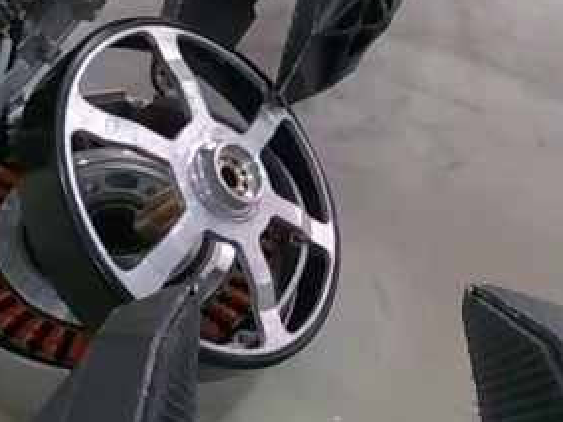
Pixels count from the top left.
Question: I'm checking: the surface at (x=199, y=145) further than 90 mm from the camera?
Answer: yes

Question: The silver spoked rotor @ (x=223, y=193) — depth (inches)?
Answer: It's about 7.1 in away.

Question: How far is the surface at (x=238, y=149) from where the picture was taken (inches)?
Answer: 7.5 in from the camera.

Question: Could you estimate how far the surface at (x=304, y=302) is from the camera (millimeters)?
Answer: That's 195 mm.

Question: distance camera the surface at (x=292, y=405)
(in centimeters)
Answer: Looks like 20.5 cm.

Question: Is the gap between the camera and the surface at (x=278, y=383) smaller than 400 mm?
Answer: yes

